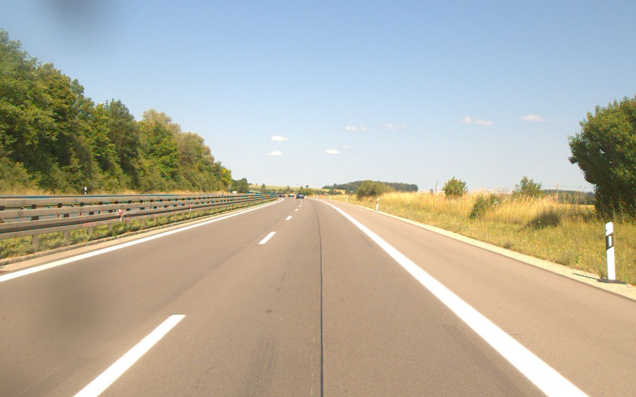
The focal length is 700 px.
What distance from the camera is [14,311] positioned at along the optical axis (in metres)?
8.84

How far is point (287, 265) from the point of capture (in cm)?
1466

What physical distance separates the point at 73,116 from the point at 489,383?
237ft

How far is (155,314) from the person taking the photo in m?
8.73

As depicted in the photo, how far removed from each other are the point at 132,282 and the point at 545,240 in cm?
1468

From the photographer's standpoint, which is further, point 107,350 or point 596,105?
point 596,105

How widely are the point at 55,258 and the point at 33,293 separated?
565 cm

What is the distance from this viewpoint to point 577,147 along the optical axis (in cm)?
2300

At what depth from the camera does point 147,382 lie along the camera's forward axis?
224 inches

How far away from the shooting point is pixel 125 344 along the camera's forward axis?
707cm

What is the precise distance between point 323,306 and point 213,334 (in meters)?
2.34

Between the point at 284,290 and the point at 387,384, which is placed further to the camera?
the point at 284,290

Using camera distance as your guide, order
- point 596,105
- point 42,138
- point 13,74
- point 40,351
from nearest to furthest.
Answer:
point 40,351 < point 596,105 < point 13,74 < point 42,138

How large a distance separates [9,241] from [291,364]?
40.2 feet

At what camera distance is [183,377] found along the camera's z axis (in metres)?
5.89

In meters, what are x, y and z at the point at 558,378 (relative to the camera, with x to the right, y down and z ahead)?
(2.02, 1.43, 5.88)

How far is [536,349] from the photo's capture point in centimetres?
691

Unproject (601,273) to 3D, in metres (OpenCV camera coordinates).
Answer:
(5.75, 1.45, 14.18)

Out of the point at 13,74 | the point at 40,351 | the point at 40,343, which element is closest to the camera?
the point at 40,351

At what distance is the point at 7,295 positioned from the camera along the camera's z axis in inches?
402

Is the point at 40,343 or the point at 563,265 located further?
the point at 563,265

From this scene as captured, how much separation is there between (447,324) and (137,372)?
3.81m

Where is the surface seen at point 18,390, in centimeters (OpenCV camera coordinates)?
(-229, 140, 545)
